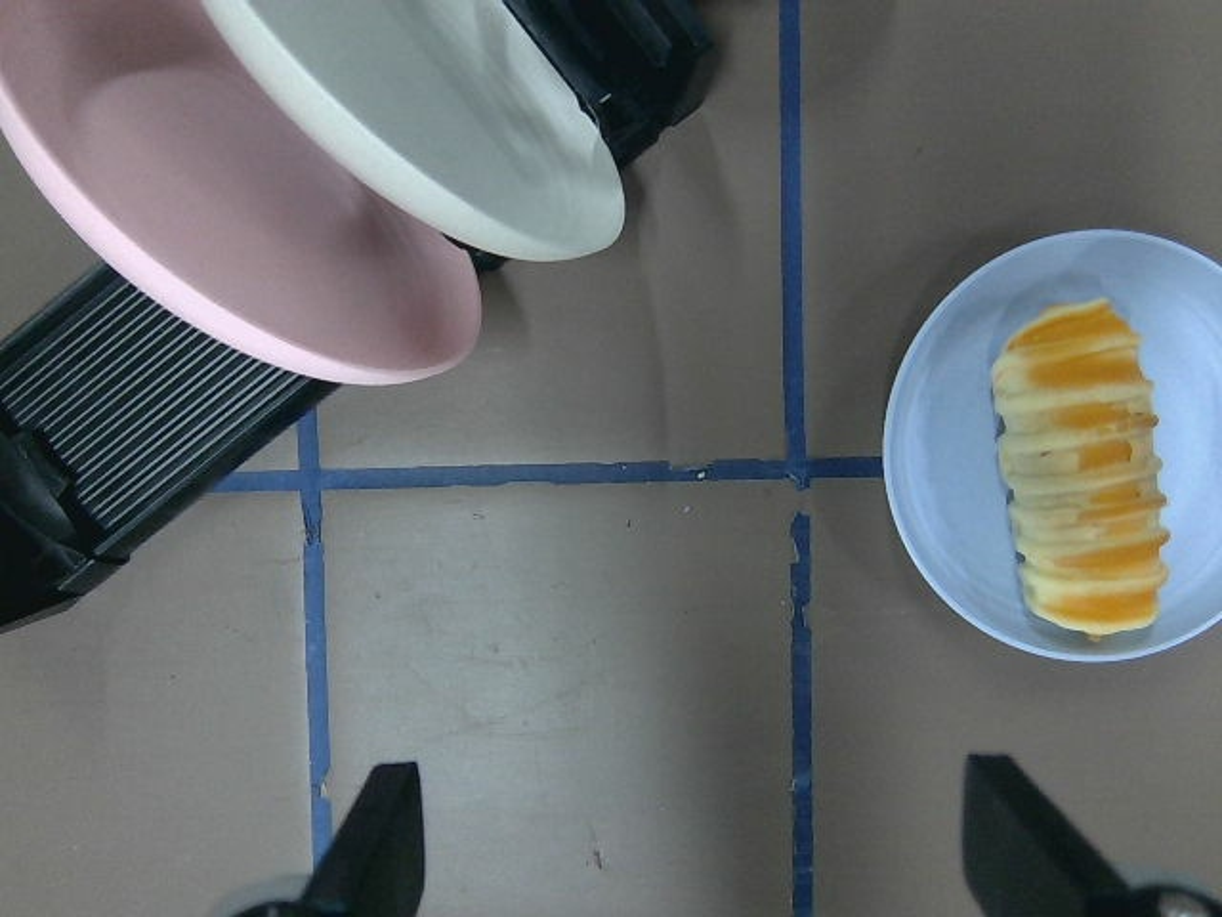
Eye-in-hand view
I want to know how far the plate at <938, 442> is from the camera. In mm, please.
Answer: 428 millimetres
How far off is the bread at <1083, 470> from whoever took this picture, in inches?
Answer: 15.3 inches
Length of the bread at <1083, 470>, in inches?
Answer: 6.0 inches
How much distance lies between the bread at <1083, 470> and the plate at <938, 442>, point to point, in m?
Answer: 0.065 metres
